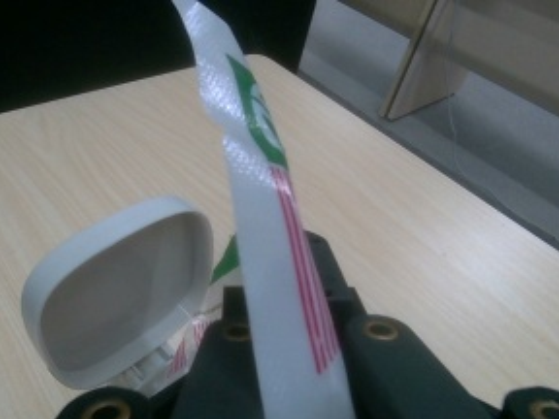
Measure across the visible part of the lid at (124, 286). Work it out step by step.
Physical size ≈ 7.3 cm
Edge pixels: (36, 346), (210, 230)
Size in pixels = √((210 - 36)² + (346 - 230)²) = 209 px
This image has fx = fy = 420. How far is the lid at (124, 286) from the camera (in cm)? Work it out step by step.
Depth = focal length × physical size / size in pixels = 420 × 7.3 / 209 = 14.7 cm
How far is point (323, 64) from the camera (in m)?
2.271
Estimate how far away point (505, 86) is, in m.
1.531
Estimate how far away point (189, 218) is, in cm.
15.3
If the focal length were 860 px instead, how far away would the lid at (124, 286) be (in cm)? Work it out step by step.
Depth = focal length × physical size / size in pixels = 860 × 7.3 / 209 = 30.0 cm
